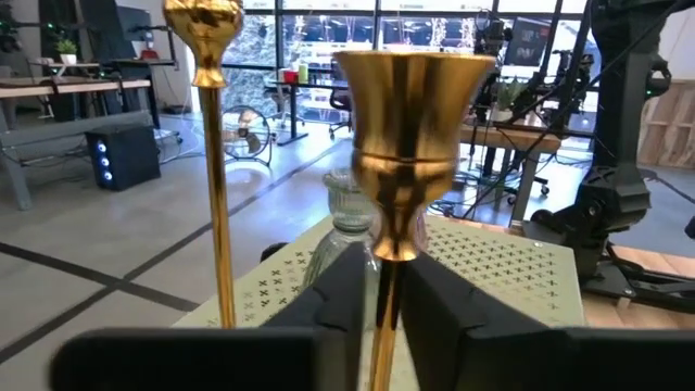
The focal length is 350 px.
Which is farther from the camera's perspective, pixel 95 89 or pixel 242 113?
pixel 242 113

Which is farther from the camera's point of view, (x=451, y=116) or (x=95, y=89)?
(x=95, y=89)

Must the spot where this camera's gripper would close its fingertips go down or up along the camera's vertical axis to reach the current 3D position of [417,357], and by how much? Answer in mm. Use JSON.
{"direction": "down", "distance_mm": 19}

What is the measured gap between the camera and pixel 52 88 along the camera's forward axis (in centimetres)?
252.5

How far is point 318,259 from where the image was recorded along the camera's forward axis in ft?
0.753

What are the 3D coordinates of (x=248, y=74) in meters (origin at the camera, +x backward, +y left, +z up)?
(-4.870, 1.417, 1.727)

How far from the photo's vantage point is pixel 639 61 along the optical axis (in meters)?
0.427

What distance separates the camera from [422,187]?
0.255 ft

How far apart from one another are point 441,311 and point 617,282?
58.0 centimetres

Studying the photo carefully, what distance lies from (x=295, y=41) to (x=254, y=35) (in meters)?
0.566

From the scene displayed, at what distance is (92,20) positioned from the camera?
3.133 metres

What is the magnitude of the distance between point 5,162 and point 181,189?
115.2cm

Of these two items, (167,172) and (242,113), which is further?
(242,113)

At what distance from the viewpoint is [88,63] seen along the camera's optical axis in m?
2.968

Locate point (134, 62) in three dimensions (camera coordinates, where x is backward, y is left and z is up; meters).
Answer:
(-3.336, 2.071, 1.306)

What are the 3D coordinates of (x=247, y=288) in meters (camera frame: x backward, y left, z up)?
(-0.260, 0.076, -0.066)

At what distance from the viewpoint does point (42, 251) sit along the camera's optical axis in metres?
2.091

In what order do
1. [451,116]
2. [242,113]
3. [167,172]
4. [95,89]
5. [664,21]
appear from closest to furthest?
[451,116], [664,21], [95,89], [167,172], [242,113]

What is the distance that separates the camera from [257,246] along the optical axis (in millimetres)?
2253

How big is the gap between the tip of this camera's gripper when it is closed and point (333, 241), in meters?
0.118

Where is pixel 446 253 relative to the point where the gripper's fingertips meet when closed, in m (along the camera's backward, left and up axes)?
(-0.201, -0.075, -0.029)

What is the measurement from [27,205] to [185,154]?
154.7 cm

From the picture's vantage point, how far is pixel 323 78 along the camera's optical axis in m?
4.363

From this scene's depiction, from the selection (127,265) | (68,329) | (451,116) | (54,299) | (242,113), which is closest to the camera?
(451,116)

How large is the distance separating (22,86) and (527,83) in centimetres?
323.1

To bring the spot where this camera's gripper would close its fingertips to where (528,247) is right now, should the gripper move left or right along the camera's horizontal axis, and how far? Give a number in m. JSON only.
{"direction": "right", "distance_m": 0.153}

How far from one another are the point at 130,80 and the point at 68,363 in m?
3.875
